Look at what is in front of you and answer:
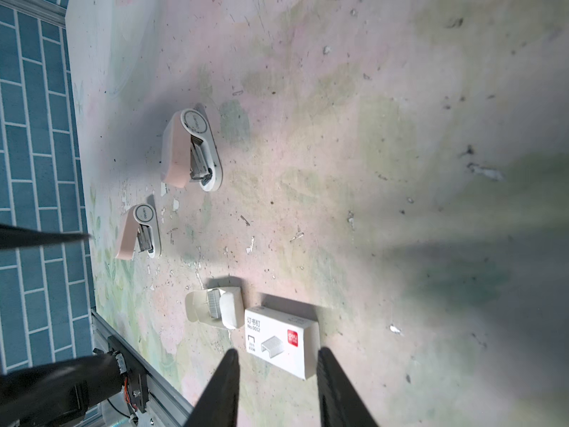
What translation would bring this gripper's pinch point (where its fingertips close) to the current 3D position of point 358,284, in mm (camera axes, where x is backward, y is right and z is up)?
(-43, 46, 17)

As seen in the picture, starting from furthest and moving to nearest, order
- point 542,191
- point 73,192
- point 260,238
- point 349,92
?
1. point 73,192
2. point 260,238
3. point 349,92
4. point 542,191

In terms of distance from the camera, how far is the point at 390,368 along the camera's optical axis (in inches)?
4.96

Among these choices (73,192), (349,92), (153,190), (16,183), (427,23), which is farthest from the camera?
(73,192)

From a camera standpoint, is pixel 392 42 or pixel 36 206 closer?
pixel 392 42

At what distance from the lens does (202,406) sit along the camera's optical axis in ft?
0.192

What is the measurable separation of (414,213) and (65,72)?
906mm

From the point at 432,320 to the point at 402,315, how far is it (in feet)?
0.042

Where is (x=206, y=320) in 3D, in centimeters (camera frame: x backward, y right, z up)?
(-22.2, -7.4, -9.6)

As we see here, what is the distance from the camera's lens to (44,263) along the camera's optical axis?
1.886 feet

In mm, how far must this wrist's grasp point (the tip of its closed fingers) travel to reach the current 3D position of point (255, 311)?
80

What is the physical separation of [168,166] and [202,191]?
0.055m

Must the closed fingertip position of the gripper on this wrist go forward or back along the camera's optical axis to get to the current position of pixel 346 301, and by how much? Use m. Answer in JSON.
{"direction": "forward", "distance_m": 0.048}

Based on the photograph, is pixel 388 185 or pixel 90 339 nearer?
pixel 388 185

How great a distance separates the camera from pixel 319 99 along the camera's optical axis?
14.5cm

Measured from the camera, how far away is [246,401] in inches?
8.11

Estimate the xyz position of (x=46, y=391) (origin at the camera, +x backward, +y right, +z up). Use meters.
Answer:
(-0.136, -0.146, -0.102)

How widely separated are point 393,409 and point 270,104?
186mm

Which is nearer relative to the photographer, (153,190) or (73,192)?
(153,190)

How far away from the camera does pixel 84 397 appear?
0.348 metres

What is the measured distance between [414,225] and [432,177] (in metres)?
0.021

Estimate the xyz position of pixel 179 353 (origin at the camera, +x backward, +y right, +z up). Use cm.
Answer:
(-29.0, -13.2, -16.4)

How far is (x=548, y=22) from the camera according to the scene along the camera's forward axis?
8.8 centimetres

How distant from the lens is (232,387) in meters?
0.069

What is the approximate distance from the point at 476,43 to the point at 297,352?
162mm

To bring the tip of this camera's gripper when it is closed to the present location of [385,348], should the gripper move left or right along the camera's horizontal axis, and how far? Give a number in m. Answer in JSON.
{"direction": "right", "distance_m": 0.058}

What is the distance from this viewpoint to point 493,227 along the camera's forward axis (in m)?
0.098
